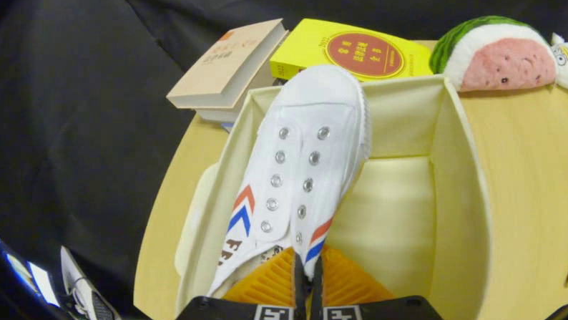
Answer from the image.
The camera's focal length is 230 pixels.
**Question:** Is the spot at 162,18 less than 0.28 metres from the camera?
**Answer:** no

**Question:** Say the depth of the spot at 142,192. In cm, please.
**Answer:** 64.9 centimetres

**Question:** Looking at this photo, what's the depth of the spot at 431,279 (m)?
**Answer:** 0.180 metres

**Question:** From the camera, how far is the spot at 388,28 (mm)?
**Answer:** 448 millimetres

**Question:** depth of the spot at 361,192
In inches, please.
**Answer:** 10.7 inches

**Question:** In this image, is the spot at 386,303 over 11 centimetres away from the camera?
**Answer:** no

